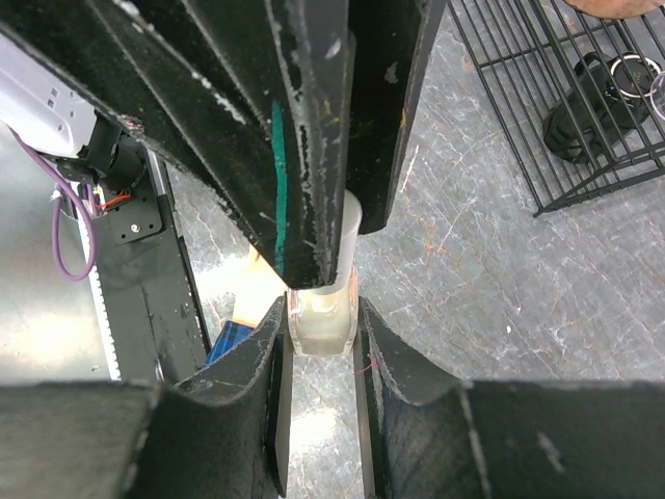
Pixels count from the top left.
(1) Distance of the spot at (613,371) from the lens? Report lengths in millimeters.
Solution: 462 millimeters
(2) What's the as-the-crow-flies distance from the spot at (178,352) to the spot at (234,158)? Report lengths in millimeters.
Solution: 497 millimeters
(3) Compute the depth of the spot at (234,158) in camera coordinates. Report lengths in millimeters.
Solution: 71 millimeters
(4) The spot at (178,352) — depth? Report lengths in millimeters.
Solution: 512 millimeters
(5) distance from camera to the spot at (59,312)? Report lengths in millimeters.
Solution: 539 millimeters
